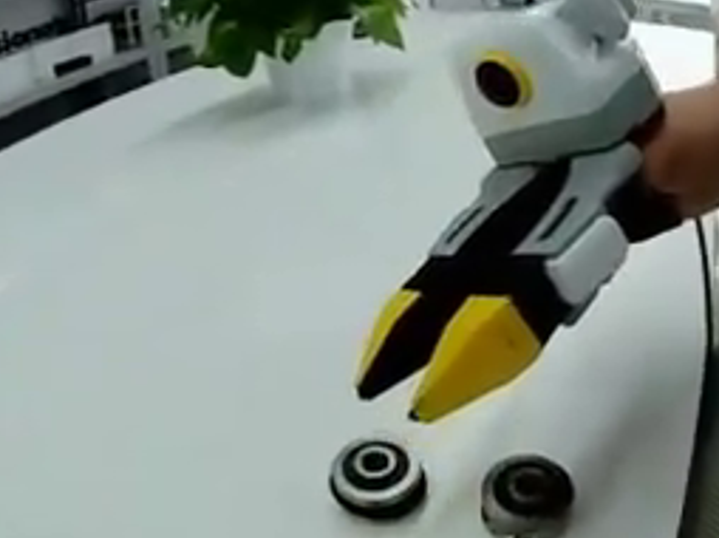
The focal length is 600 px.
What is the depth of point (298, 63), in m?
0.840
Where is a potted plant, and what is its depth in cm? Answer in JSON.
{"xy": [284, 1], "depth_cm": 76.2}
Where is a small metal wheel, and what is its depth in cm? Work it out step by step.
Position in the image: (380, 482)
Edges: (329, 479), (426, 479)
Span in the image = 426 - 329 = 97 px
Actual span: about 4.4 cm
Distance = focal length * actual span / span in the image = 600 * 4.4 / 97 = 27.2 cm
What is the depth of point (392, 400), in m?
0.331
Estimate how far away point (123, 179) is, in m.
0.670
